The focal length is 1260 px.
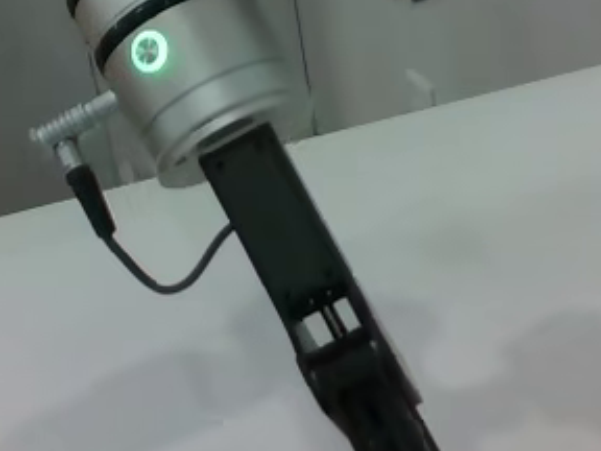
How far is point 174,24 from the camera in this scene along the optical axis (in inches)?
14.94

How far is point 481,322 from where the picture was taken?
59.1 centimetres

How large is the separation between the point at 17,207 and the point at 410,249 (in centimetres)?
135.1

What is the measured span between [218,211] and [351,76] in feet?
3.533

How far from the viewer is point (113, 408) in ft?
1.848

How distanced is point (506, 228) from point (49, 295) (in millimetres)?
241

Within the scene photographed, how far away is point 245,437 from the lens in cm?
53.5

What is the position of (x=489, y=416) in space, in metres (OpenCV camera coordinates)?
(0.077, 0.077, 0.530)

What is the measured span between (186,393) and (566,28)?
71.3 cm

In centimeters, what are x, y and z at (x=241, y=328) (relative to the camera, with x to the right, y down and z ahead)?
(-2.9, 4.9, 61.0)

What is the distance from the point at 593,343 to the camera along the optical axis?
568 millimetres

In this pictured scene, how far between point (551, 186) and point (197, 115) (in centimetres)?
36.8

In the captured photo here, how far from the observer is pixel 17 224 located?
0.739 metres

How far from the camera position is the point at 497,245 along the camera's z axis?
65.4 cm

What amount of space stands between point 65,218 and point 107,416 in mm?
208

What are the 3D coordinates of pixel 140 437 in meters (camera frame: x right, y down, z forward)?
(-0.068, 0.089, 0.542)

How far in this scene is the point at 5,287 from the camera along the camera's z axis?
672 millimetres

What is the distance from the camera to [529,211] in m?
0.680
